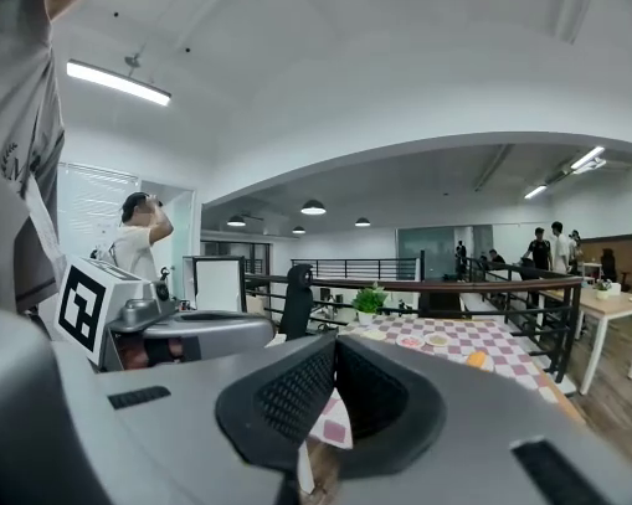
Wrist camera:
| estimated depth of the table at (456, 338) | 3 feet |
